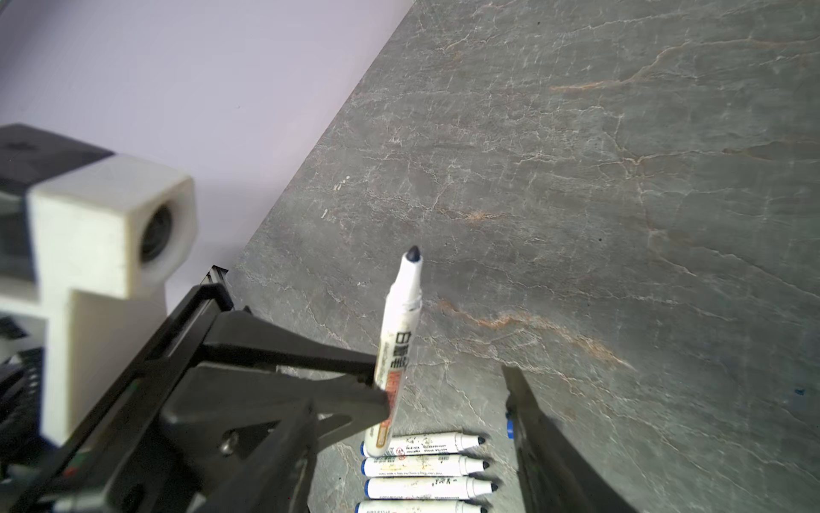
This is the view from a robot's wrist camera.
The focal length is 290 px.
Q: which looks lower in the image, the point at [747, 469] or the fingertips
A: The point at [747, 469] is lower in the image.
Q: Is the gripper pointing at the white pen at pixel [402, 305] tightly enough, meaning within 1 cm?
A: No
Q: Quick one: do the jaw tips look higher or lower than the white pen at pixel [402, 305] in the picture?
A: The jaw tips are lower in the picture.
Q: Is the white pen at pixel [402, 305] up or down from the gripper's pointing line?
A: The gripper should go up.
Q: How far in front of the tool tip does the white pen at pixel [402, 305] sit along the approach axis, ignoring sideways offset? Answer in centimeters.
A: It's 2.2 cm.
